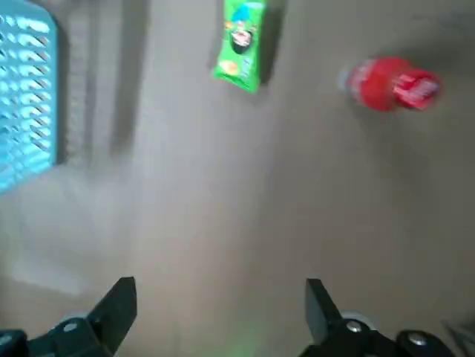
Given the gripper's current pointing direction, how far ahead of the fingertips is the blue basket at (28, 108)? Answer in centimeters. about 28.4 centimeters
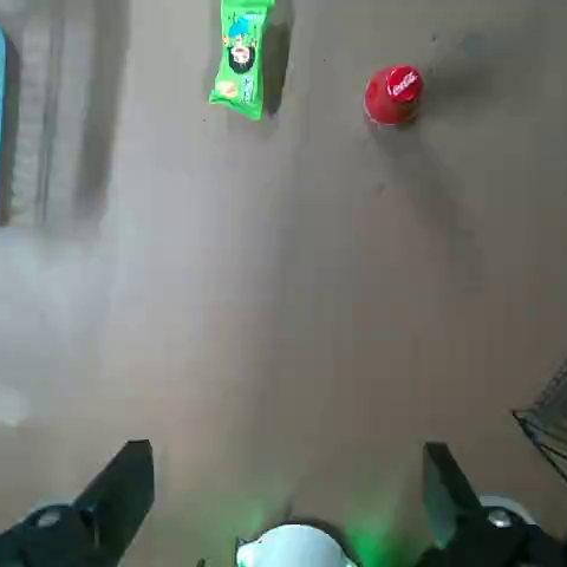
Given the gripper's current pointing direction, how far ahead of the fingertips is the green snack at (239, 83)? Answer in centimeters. about 36.2 centimeters
